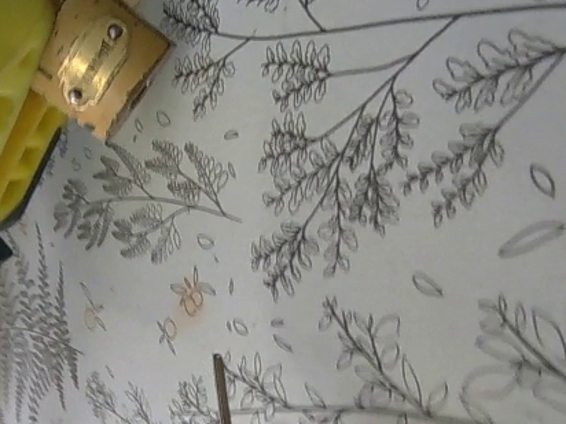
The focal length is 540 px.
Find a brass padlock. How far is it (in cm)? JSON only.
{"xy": [99, 61], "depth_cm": 12.6}
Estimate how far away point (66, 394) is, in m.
0.216
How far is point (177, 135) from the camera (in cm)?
14.1
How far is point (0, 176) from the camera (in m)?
0.143
